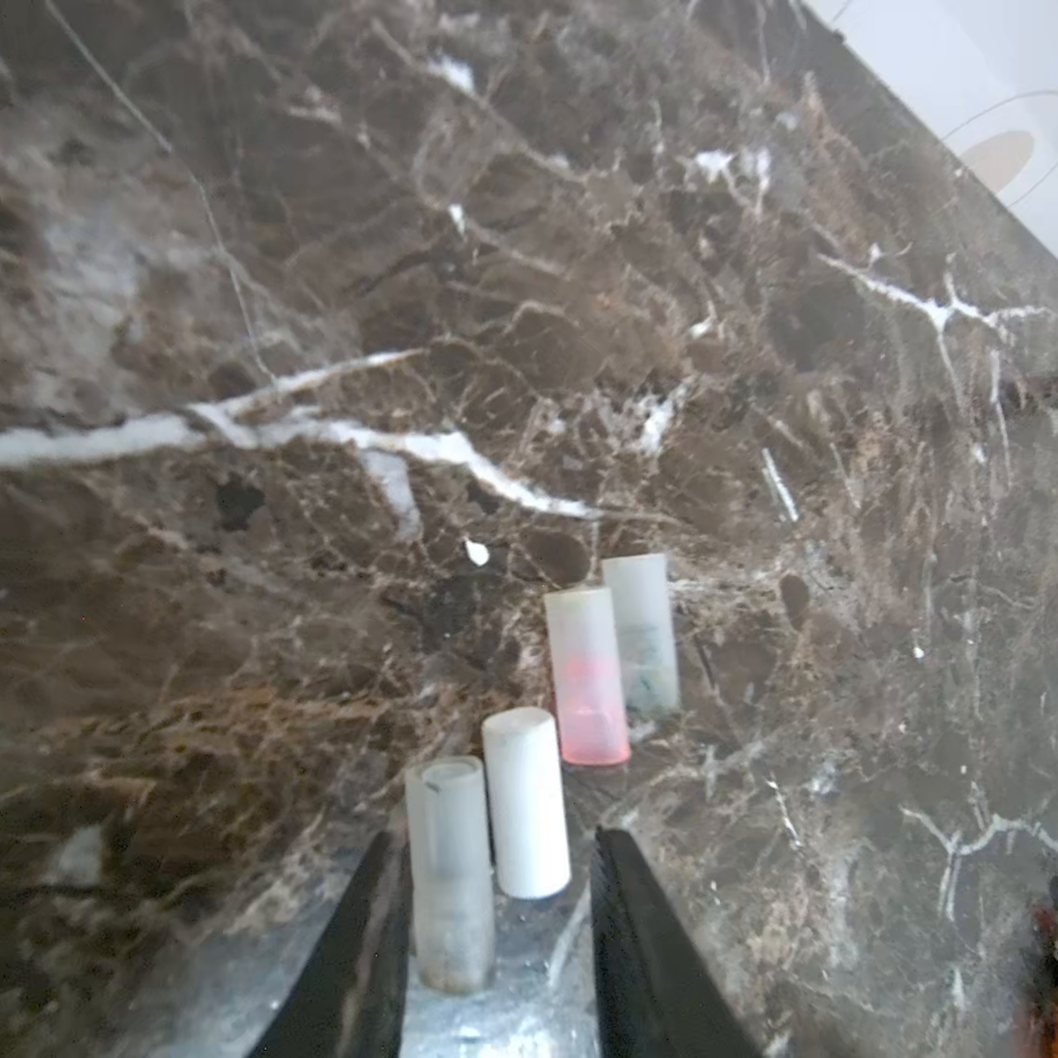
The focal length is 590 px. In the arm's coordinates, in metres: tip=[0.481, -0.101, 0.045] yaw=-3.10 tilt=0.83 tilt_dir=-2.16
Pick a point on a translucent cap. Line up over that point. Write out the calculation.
Translucent cap: at (451, 881)
Spot straight below the gripper: (452, 835)
Offset right in the picture ≈ 0.001 m
Offset up in the picture ≈ -0.008 m
Picture right, in the arm's axes = (cos(yaw), sin(yaw)) = (cos(-3.10), sin(-3.10)) = (-0.999, -0.042)
Picture up, in the arm's axes = (-sin(yaw), cos(yaw)) = (0.042, -0.999)
Move = offset right * picture right + offset up * picture up = 0.001 * (-0.999, -0.042) + (-0.008) * (0.042, -0.999) = (-0.001, 0.008) m
Target = tip + move = (0.481, -0.101) + (-0.001, 0.008) = (0.480, -0.093) m
Length of the move = sqrt((-0.001)^2 + 0.008^2) = 0.008 m
Lined up before the move (within 0.02 m)? 0.008 < 0.02, so yes
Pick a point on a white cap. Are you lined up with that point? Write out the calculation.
White cap: at (525, 805)
Spot straight below the gripper: (452, 835)
Offset right in the picture ≈ 0.015 m
Offset up in the picture ≈ 0.003 m
Picture right, in the arm's axes = (cos(yaw), sin(yaw)) = (cos(-3.10), sin(-3.10)) = (-0.999, -0.042)
Picture up, in the arm's axes = (-sin(yaw), cos(yaw)) = (0.042, -0.999)
Move = offset right * picture right + offset up * picture up = 0.015 * (-0.999, -0.042) + 0.003 * (0.042, -0.999) = (-0.015, -0.004) m
Target = tip + move = (0.481, -0.101) + (-0.015, -0.004) = (0.466, -0.105) m
Length of the move = sqrt((-0.015)^2 + (-0.004)^2) = 0.016 m
Lined up (within 0.02 m)? 0.016 < 0.02, so yes
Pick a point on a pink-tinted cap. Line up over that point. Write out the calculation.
Pink-tinted cap: at (588, 677)
Spot straight below the gripper: (452, 835)
Offset right in the picture ≈ 0.033 m
Offset up in the picture ≈ 0.026 m
Picture right, in the arm's axes = (cos(yaw), sin(yaw)) = (cos(-3.10), sin(-3.10)) = (-0.999, -0.042)
Picture up, in the arm's axes = (-sin(yaw), cos(yaw)) = (0.042, -0.999)
Move = offset right * picture right + offset up * picture up = 0.033 * (-0.999, -0.042) + 0.026 * (0.042, -0.999) = (-0.032, -0.027) m
Target = tip + move = (0.481, -0.101) + (-0.032, -0.027) = (0.449, -0.128) m
Length of the move = sqrt((-0.032)^2 + (-0.027)^2) = 0.042 m
Lined up before the move (within 0.02 m)? 0.042 >= 0.02, so no
